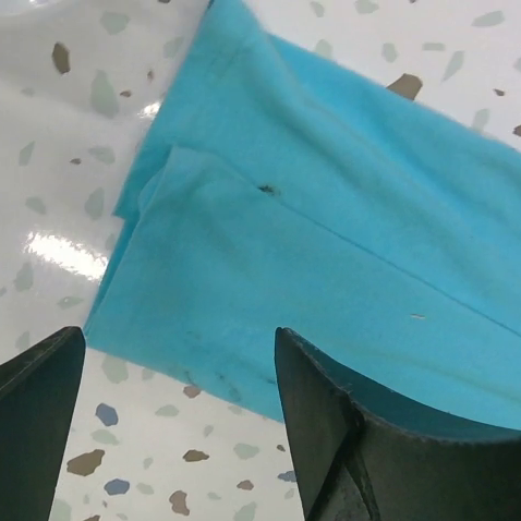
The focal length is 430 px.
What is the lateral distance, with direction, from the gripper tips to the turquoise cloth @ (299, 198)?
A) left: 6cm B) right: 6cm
B) right: 6cm
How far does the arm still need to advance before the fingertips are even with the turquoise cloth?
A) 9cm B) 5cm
A) 9cm
